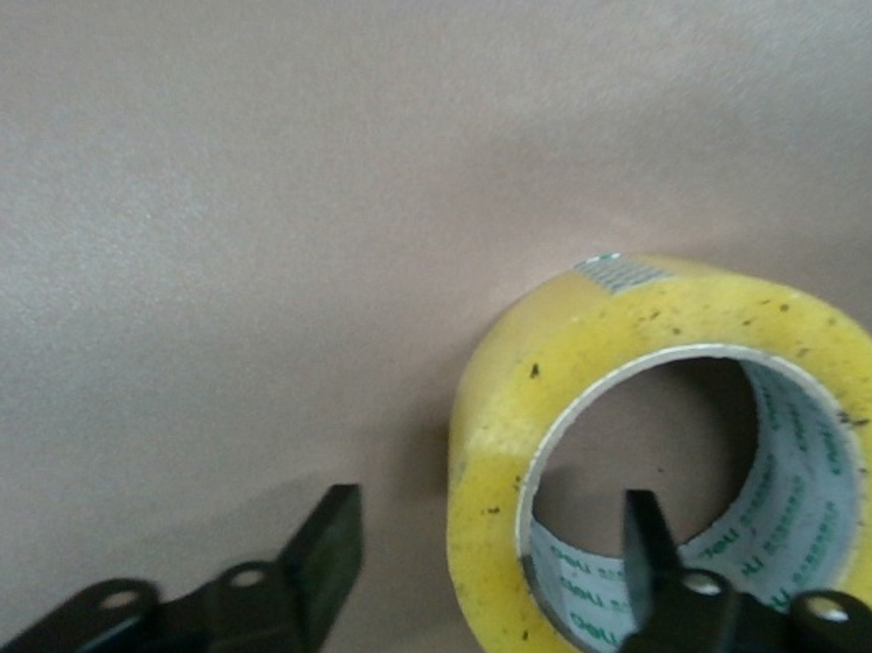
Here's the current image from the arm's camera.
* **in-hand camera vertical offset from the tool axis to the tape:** Up 1.2 centimeters
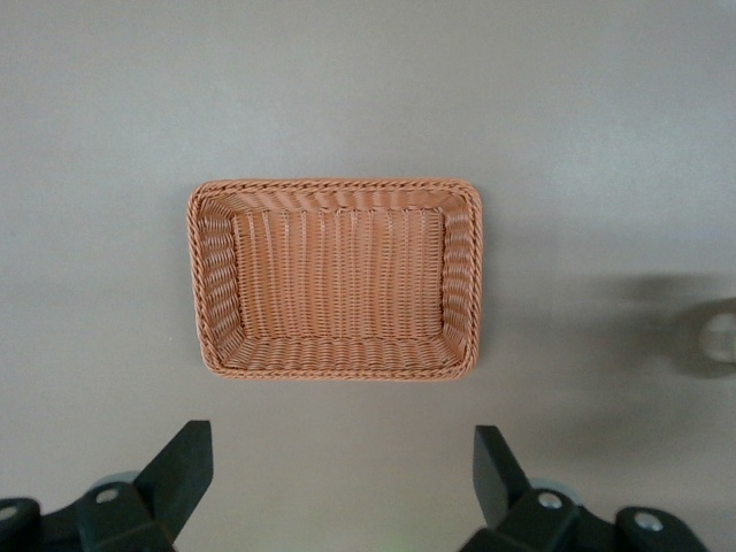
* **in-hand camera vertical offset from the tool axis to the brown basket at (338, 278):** Up 2.7 centimeters
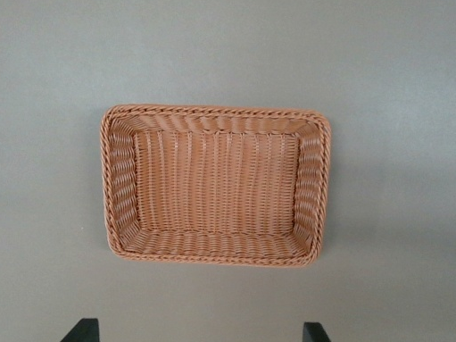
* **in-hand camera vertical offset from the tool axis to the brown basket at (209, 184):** Up 6.8 centimeters
